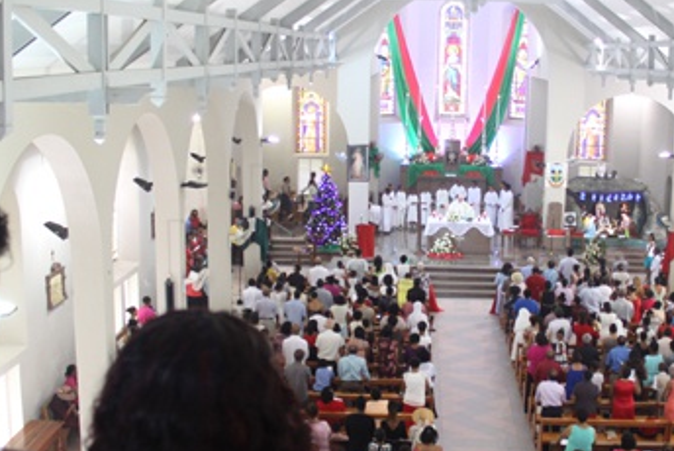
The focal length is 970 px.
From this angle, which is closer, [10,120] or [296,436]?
[296,436]

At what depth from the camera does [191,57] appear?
8408mm

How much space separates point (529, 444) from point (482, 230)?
29.5 ft

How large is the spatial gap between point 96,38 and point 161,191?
6.63 m

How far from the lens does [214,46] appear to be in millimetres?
10600

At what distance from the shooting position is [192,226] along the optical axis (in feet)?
61.4

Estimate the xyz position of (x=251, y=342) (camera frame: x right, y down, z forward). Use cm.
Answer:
(-13, 18, 150)

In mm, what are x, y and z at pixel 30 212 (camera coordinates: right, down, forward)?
(-3530, -145, 11703)

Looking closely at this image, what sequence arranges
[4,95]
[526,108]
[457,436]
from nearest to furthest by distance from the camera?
[4,95]
[457,436]
[526,108]

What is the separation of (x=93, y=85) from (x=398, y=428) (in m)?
4.48

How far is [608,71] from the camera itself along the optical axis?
693 inches

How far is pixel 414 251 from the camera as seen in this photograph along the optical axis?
67.4 ft

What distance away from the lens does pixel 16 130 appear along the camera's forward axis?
741 centimetres

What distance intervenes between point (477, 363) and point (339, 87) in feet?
30.2

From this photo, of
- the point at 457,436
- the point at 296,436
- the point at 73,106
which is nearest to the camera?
the point at 296,436

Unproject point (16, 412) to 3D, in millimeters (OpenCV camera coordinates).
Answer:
(-3592, 2118, 11386)

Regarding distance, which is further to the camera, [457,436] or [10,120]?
[457,436]

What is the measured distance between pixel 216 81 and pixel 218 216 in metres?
3.48

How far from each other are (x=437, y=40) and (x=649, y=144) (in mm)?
6376

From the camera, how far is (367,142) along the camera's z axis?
21595 millimetres

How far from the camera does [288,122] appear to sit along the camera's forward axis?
82.3 feet

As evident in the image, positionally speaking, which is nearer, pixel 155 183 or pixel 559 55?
pixel 155 183

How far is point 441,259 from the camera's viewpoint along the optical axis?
1944 centimetres
